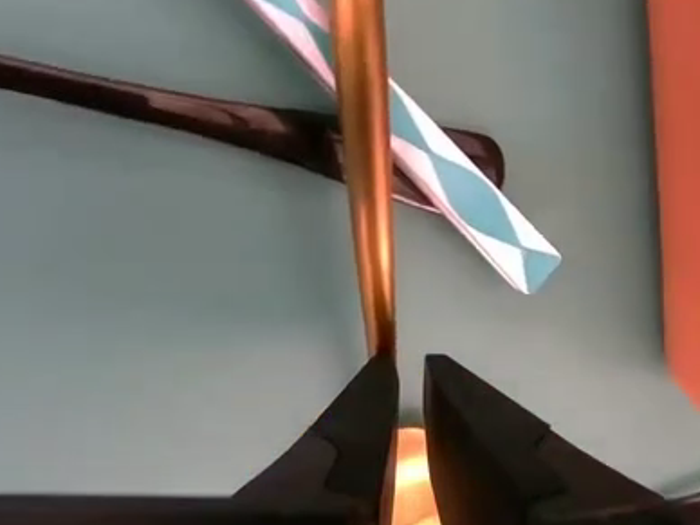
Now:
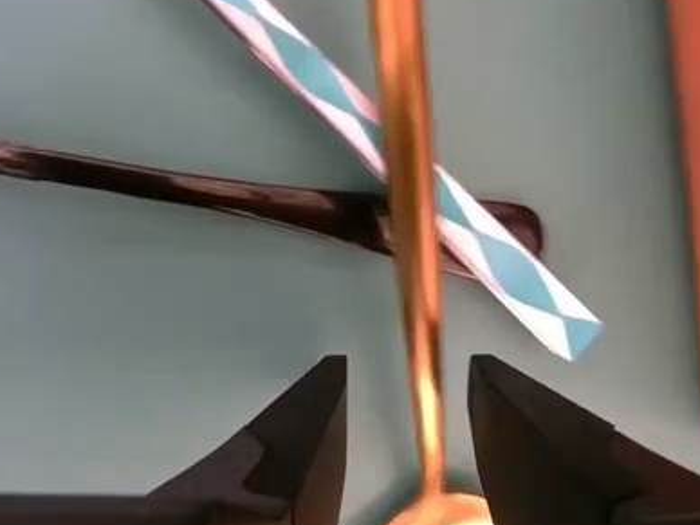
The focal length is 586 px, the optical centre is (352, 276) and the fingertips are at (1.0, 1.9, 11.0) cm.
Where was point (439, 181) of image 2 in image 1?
[394, 96]
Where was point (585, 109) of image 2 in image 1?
[547, 28]
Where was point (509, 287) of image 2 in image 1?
[466, 214]
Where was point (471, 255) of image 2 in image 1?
[426, 177]
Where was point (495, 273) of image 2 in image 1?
[451, 198]
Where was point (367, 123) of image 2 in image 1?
[315, 29]
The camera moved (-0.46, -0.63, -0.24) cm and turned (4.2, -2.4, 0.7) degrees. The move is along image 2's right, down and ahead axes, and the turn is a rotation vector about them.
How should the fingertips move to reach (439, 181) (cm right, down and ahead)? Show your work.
Same point in image 1: (394, 96)
Lens distortion: small
Without the rotation = (394, 96) rotated by (-4.2, 2.4, -0.7) degrees = (416, 141)
Parallax in y = 141 - 181 = -40 px
Pixels from centre = 141 - 276 = -135 px
Depth = (focal length * move down - pixels from centre * move ahead) / parallax = (586 * (-0.63) - (-135) * (-0.24)) / (-40) = (-369.18 - 32.4) / (-40) = -401.58 / (-40) = 10.0 cm
Right of the camera = (x - centre x) * depth / focal length = (439 - 352) * 10.0 / 586 = 1.5 cm
Down from the camera = (y - centre y) * depth / focal length = (181 - 276) * 10.0 / 586 = -1.6 cm
Offset = (right, down, depth) - fingertips = (1.5, -1.6, 10.0) - (1.0, 1.9, 11.0) = (0.5, -3.5, -1.0) cm
Between the fingers? no
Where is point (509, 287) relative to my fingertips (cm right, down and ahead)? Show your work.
Same point in image 1: (466, 214)
Lens distortion: small
Without the rotation = (466, 214) rotated by (-4.2, 2.4, -0.7) degrees = (491, 255)
Parallax in y = 255 - 287 = -32 px
Pixels from centre = 255 - 276 = -21 px
Depth = (focal length * move down - pixels from centre * move ahead) / parallax = (586 * (-0.63) - (-21) * (-0.24)) / (-32) = (-369.18 - 5.04) / (-32) = -374.22 / (-32) = 11.7 cm
Right of the camera = (x - centre x) * depth / focal length = (509 - 352) * 11.7 / 586 = 3.1 cm
Down from the camera = (y - centre y) * depth / focal length = (287 - 276) * 11.7 / 586 = 0.2 cm
Offset = (right, down, depth) - fingertips = (3.1, 0.2, 11.7) - (1.0, 1.9, 11.0) = (2.1, -1.7, 0.7) cm
Between the fingers? maybe
